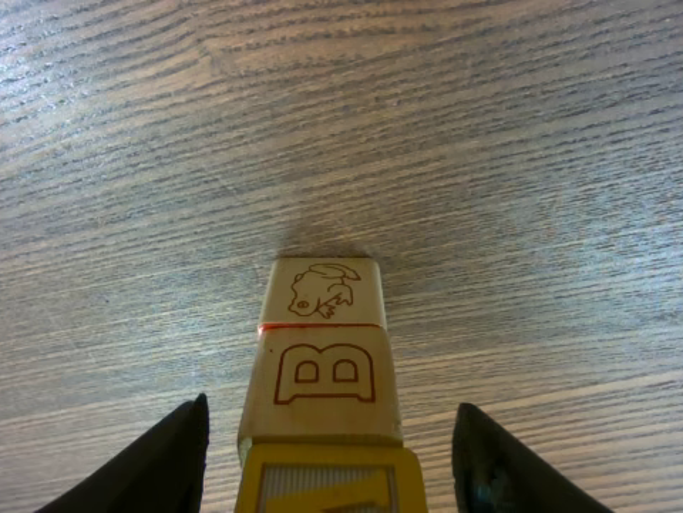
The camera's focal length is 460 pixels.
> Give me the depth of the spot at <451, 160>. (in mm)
Around 118 millimeters
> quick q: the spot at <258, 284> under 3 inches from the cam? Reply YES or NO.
NO
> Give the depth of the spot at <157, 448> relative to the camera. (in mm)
Around 70 millimeters
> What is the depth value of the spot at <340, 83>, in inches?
Around 4.3 inches
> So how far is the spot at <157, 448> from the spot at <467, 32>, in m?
Around 0.103 meters
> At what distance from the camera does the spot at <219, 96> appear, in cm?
Around 11.0 centimeters
